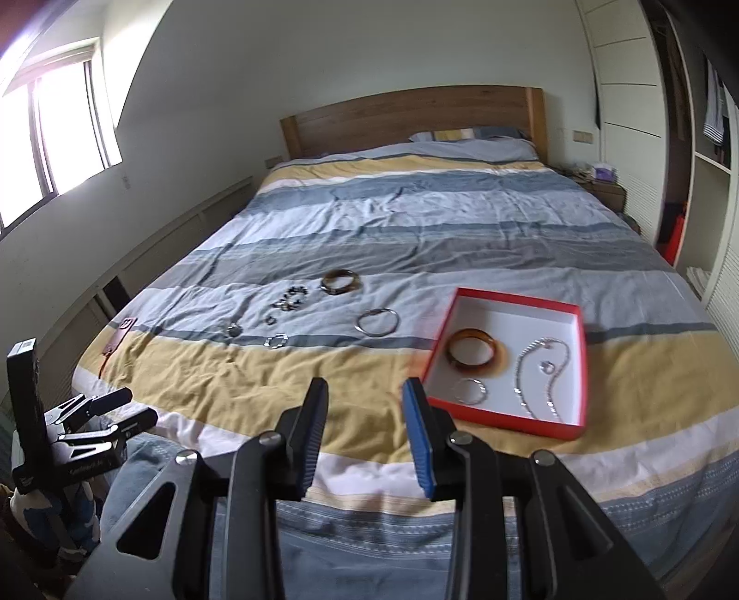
(1) Is the red box near 583,369 less than 600 millimeters away from where the picture was taken? True or false?
Solution: True
(2) Compare the depth of the striped duvet near 259,383 and the spot at 274,489. Which is farther?
Solution: The striped duvet near 259,383
(3) Which of the spot at 484,156 and the spot at 282,120 is the camera farther from?
Solution: The spot at 282,120
(4) How much distance separates the camera from the spot at 353,347? Use mm.
Solution: 430 millimeters
(5) Quick one: depth of the spot at 211,107? Use mm.
Solution: 1502 millimeters
